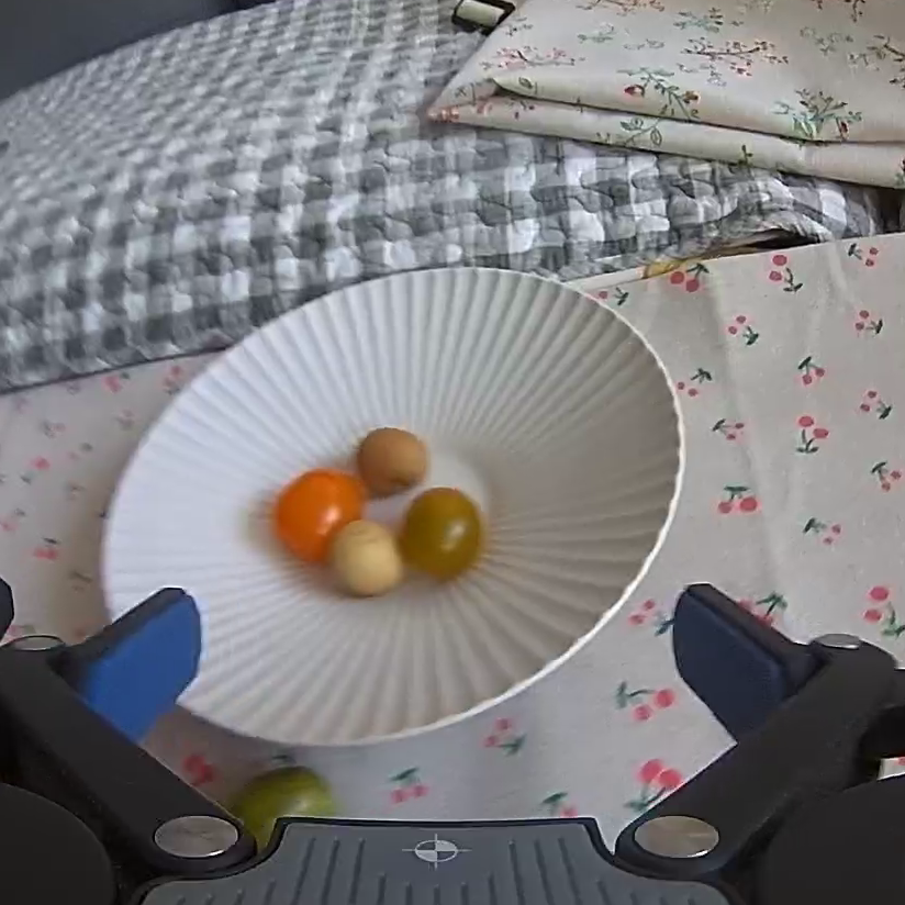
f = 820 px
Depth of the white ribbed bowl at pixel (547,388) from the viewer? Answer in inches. about 12.3 in
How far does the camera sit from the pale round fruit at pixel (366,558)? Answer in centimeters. about 27.9 cm
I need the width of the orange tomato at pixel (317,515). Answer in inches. about 1.5 in
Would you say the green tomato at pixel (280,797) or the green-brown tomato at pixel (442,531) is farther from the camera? the green-brown tomato
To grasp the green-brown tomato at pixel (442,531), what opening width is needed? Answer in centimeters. about 3.0 cm
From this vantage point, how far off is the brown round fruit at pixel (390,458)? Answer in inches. about 12.2 in
